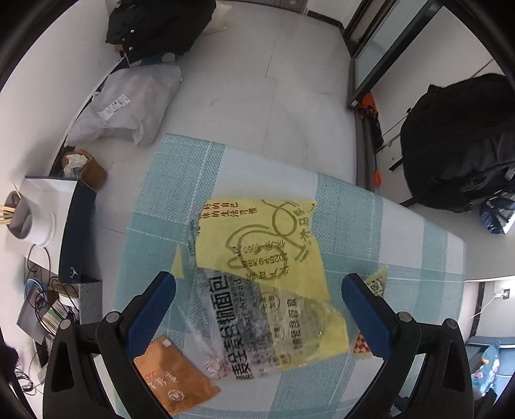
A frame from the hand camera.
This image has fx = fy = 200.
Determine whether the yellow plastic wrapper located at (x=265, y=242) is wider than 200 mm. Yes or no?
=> no
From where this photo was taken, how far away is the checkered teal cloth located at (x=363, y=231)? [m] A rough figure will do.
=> Roughly 0.15 m.
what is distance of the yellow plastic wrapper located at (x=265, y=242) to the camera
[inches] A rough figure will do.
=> Looks like 4 in.
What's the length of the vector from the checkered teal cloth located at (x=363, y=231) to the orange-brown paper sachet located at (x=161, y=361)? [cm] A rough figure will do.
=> Looks like 19 cm.
